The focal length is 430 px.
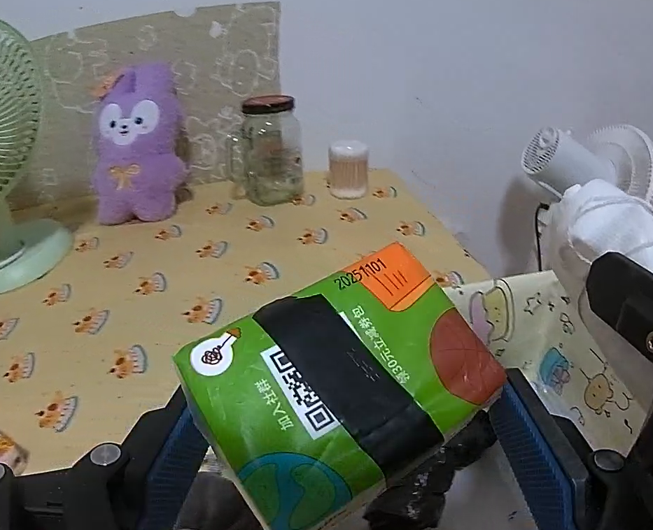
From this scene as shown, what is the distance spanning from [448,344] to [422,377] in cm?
1.2

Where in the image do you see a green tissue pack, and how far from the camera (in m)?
(341, 396), 0.097 m

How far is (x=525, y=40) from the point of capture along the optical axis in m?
0.654

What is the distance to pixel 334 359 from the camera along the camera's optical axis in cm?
10.2

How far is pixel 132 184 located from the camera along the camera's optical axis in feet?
1.739

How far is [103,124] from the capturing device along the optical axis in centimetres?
52.2

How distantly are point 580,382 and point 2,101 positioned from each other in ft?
1.837

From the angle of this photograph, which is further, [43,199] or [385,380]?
[43,199]

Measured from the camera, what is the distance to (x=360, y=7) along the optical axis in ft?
1.910

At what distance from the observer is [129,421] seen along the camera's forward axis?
27.9cm

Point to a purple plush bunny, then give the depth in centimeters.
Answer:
(136,147), 52.0 centimeters

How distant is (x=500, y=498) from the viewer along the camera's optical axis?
0.211m

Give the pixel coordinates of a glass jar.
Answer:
(269, 152)

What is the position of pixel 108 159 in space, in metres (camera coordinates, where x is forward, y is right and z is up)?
(0.522, -0.298, 0.142)

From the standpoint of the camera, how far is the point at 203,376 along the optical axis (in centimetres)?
9.5

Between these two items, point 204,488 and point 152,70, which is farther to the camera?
point 152,70

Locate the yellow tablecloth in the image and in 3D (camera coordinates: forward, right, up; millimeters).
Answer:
(104, 326), at (371, -212, -59)

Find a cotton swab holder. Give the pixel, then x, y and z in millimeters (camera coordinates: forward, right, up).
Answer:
(347, 168), at (586, 28, 133)

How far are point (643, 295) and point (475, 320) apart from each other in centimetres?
16.0

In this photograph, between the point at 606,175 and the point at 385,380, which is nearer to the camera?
the point at 385,380

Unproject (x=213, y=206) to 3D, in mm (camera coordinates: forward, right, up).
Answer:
(595, -161, 82)

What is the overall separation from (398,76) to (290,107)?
0.224m

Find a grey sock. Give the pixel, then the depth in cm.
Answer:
[208,528], 17.7 cm
